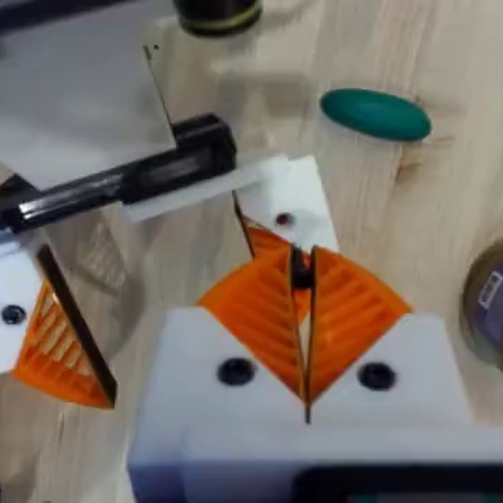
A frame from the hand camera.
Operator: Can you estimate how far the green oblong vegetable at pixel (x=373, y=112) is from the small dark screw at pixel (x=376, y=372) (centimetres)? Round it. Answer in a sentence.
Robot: From the small dark screw at pixel (x=376, y=372) to the green oblong vegetable at pixel (x=373, y=112) it is 28 cm.
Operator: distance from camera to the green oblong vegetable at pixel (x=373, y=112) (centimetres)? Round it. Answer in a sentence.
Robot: The green oblong vegetable at pixel (x=373, y=112) lies at roughly 39 cm from the camera.
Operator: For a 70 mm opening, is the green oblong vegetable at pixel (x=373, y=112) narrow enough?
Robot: Yes
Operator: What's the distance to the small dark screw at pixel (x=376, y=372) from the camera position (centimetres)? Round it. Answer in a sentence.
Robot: In this image, the depth of the small dark screw at pixel (x=376, y=372) is roughly 14 cm.
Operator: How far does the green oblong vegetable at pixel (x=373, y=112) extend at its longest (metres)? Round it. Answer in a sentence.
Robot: Along its longest axis, the green oblong vegetable at pixel (x=373, y=112) measures 0.09 m.
